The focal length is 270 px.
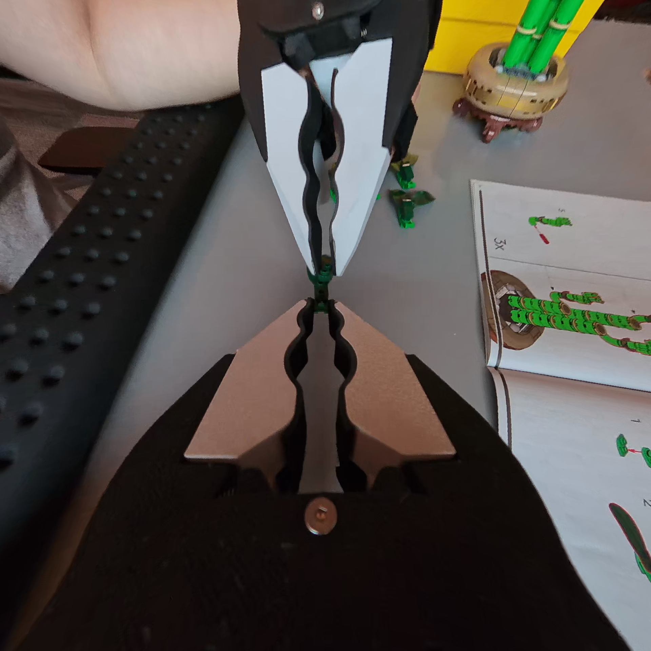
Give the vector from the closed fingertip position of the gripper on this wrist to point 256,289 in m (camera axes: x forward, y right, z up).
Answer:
(0.063, -0.053, 0.016)

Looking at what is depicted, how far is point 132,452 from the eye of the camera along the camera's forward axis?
6.5 cm

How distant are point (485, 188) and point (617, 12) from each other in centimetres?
382.0

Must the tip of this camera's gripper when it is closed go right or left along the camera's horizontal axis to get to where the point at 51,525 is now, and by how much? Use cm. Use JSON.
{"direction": "left", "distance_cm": 14.3}

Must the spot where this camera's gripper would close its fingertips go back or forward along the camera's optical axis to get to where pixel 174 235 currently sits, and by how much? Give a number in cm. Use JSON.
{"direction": "forward", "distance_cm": 6.6}

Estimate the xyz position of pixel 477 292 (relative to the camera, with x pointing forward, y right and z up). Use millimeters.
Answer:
(220, 122, 27)

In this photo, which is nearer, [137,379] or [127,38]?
[137,379]

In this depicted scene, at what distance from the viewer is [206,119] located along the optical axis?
276 mm

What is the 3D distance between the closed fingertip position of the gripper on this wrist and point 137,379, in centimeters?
13.7

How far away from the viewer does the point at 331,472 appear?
0.533ft

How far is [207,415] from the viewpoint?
7.4 centimetres

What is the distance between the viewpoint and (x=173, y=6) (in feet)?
0.746

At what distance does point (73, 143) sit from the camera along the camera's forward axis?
0.431m

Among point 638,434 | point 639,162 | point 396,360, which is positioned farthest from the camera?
point 639,162

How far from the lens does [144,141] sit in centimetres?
26.0

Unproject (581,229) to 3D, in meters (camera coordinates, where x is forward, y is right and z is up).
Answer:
(0.249, 0.234, 0.088)

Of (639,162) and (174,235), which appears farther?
(639,162)

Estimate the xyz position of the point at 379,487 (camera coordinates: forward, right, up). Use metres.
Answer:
(0.058, 0.011, -0.034)

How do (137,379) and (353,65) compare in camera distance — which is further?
(137,379)

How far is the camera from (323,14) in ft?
0.392

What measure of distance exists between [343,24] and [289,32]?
0.026 metres

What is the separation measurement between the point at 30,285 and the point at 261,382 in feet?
0.711

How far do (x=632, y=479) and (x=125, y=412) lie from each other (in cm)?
30.9

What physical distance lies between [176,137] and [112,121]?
1860 mm

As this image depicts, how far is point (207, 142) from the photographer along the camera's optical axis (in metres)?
0.261

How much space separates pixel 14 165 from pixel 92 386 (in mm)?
247

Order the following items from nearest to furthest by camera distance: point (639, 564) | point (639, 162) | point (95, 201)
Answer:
point (639, 564), point (95, 201), point (639, 162)
